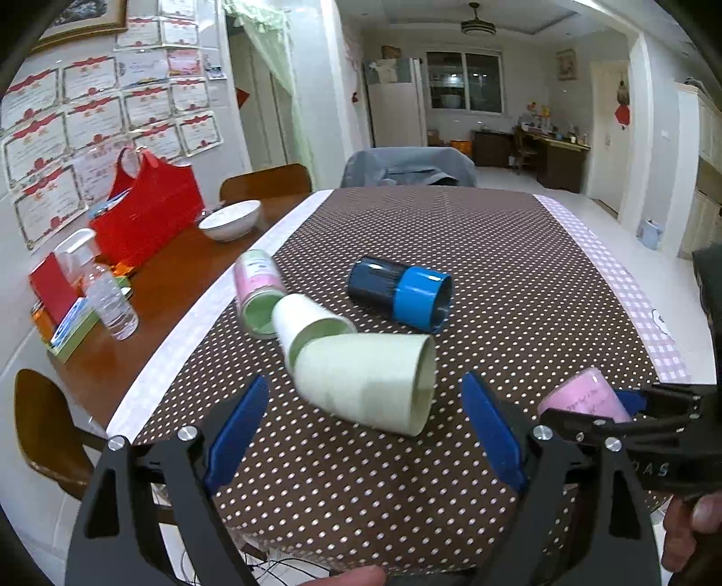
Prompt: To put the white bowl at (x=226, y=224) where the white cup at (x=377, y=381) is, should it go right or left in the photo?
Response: Right.

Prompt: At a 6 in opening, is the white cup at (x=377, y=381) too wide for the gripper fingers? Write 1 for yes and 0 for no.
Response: 0

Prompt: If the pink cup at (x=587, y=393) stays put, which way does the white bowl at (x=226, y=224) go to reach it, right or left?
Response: Right.

